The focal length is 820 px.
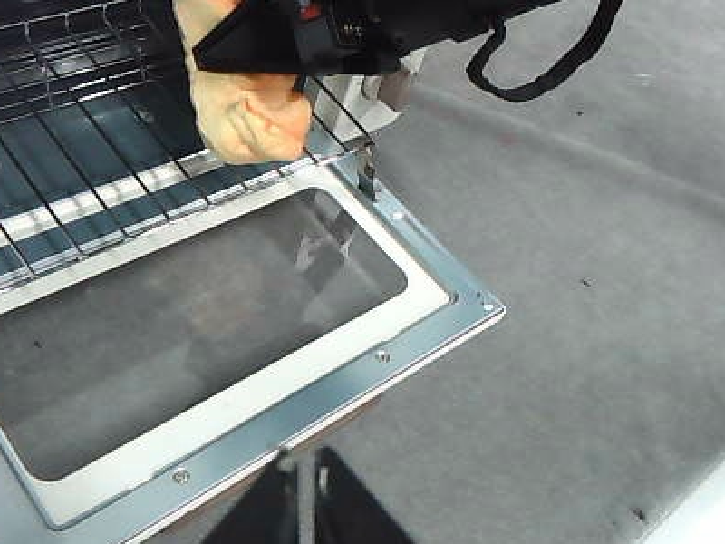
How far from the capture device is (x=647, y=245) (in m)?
0.595

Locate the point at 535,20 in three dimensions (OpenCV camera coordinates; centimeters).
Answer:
(15.2, -22.2, 74.4)

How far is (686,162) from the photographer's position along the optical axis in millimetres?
673

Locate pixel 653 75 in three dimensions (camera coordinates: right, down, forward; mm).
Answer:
(253, -172, 743)

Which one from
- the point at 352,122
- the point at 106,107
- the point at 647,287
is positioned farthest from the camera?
the point at 647,287

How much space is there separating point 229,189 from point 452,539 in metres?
0.222

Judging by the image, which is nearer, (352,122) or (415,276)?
(415,276)

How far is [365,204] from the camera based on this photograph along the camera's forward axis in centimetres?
49.1

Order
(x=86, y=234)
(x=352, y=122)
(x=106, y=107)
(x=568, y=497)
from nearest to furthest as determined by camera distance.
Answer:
(x=86, y=234), (x=568, y=497), (x=106, y=107), (x=352, y=122)

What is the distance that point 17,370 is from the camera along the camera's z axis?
39.8cm

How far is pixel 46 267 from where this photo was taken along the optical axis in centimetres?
39.3

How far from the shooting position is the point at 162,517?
332 mm

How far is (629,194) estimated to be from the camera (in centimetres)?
62.6

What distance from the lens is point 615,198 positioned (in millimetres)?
618

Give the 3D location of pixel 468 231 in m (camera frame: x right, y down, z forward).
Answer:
(0.070, -0.027, 0.553)

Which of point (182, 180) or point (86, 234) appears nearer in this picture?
point (86, 234)

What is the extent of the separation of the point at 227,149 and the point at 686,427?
31.3 centimetres

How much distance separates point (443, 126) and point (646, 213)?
0.161 metres

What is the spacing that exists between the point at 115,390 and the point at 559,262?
11.98 inches

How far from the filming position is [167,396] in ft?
1.357

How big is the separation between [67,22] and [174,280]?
168 mm

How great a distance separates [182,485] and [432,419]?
158 mm
